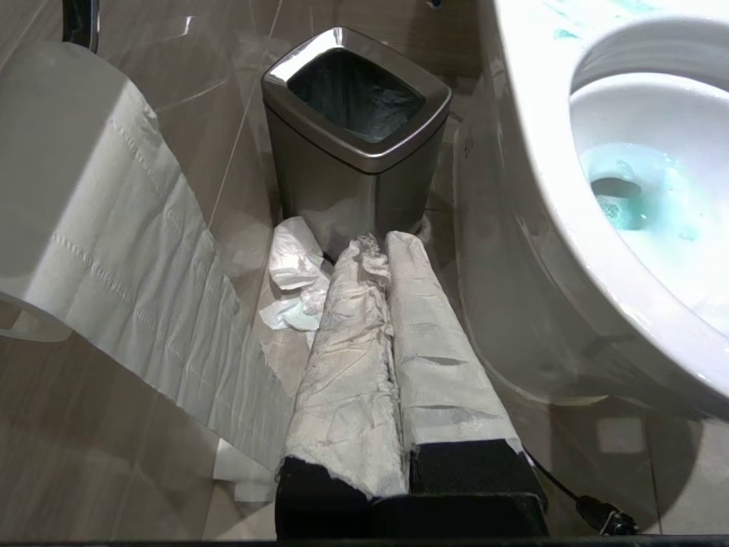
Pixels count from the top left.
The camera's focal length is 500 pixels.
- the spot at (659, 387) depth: 40.1cm
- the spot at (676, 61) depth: 57.0cm
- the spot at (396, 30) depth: 103.3cm
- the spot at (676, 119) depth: 60.4cm
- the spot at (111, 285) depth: 19.1cm
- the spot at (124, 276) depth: 20.0cm
